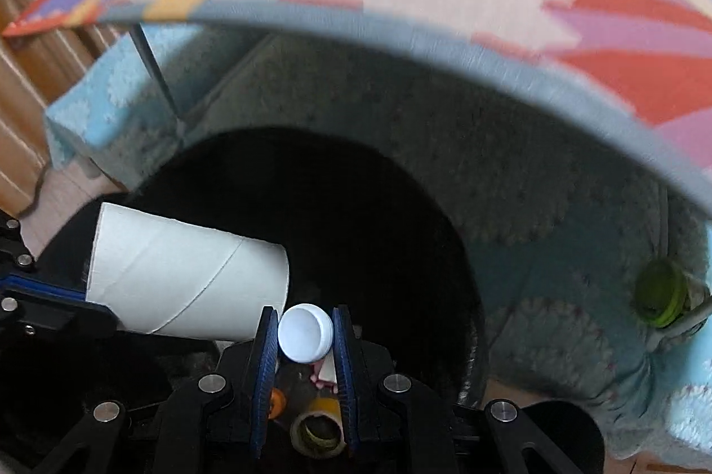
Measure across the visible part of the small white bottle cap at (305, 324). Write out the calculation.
Physical size ≈ 2.0 cm
Edge pixels: (305, 303), (305, 363)
Size in the image = 363 − 303 = 60 px
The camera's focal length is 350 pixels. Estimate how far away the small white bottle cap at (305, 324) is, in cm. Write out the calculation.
Depth = focal length × physical size ÷ size in the image = 350 × 2.0 ÷ 60 = 11.7 cm
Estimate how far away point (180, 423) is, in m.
0.062
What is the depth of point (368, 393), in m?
0.078
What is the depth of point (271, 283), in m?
0.179
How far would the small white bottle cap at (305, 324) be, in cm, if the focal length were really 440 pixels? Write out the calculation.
Depth = focal length × physical size ÷ size in the image = 440 × 2.0 ÷ 60 = 14.7 cm
